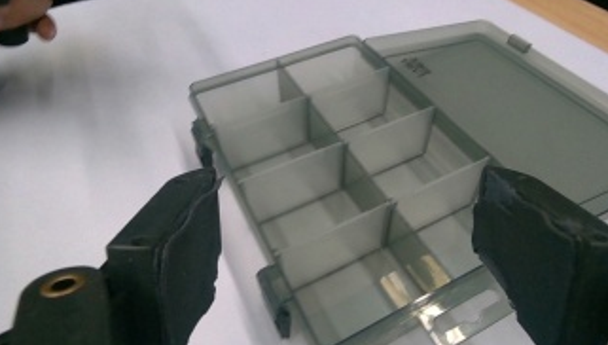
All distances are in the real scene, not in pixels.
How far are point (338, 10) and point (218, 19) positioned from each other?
12.3 cm

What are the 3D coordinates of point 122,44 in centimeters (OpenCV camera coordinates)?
(-17.5, -12.4, 39.8)

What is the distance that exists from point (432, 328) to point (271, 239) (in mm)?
105

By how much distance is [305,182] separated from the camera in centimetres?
24.1

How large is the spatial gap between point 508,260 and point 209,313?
0.168 metres

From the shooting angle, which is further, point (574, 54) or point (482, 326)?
point (574, 54)

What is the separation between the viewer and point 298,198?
0.811 ft

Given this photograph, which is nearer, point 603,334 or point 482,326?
point 603,334

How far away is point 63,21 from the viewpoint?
43.3cm

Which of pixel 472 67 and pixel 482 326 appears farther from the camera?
pixel 472 67

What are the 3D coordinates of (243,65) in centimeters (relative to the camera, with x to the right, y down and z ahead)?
(-5.3, -9.5, 36.4)

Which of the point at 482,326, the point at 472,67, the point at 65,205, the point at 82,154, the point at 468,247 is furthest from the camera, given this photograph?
the point at 472,67

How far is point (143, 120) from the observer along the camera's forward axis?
1.056 ft

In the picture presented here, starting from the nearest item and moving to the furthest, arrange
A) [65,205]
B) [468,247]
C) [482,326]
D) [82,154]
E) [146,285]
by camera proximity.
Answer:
[146,285] → [482,326] → [468,247] → [65,205] → [82,154]

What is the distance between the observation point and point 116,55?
0.385m

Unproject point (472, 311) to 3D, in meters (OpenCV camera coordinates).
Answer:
(0.073, 0.060, 0.177)

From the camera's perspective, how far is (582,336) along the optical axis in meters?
0.069

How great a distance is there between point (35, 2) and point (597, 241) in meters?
0.353

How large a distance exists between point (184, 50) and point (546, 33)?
0.335 metres

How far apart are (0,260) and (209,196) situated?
0.752ft

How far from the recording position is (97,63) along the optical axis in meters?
0.377

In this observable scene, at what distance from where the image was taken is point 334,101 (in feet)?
0.906

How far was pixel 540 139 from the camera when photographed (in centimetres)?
28.0
